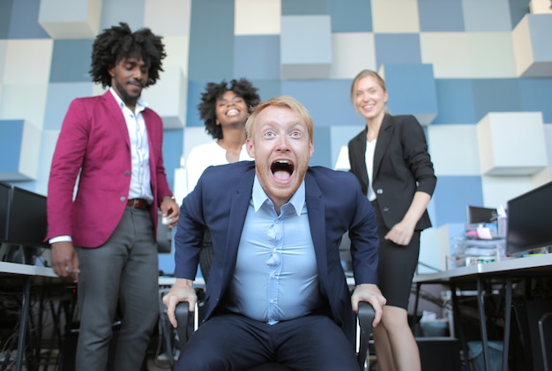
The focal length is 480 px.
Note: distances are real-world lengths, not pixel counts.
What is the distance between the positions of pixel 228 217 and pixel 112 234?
878 millimetres

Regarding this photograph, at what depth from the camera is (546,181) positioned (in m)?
5.04

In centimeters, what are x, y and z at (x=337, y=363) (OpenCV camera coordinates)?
(16, 47, 127)

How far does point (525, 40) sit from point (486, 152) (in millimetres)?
1363

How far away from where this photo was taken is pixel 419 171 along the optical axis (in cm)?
222

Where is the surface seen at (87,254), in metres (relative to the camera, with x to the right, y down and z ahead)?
(-0.84, 0.31, 2.15)

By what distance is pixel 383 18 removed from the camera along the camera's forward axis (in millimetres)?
5652

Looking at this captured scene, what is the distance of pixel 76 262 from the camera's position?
81.7 inches

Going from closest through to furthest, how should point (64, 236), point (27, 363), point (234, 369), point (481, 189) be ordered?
point (234, 369)
point (64, 236)
point (27, 363)
point (481, 189)

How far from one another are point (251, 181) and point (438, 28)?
4.86 metres

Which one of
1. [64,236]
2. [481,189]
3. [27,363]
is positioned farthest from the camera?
[481,189]

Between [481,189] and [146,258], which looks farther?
[481,189]

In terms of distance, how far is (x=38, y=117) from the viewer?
540 cm

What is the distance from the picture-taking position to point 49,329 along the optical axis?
4711 millimetres

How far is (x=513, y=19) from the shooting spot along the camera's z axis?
569 cm

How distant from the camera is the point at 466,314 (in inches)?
138

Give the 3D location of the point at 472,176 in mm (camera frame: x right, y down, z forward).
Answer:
(2130, -96, 5219)

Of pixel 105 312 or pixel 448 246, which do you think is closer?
pixel 105 312

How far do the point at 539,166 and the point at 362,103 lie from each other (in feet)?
11.1

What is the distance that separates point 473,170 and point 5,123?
496 centimetres

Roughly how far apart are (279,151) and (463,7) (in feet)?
16.8

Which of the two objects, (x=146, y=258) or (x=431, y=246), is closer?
(x=146, y=258)

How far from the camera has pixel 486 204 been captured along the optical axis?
5.14 metres
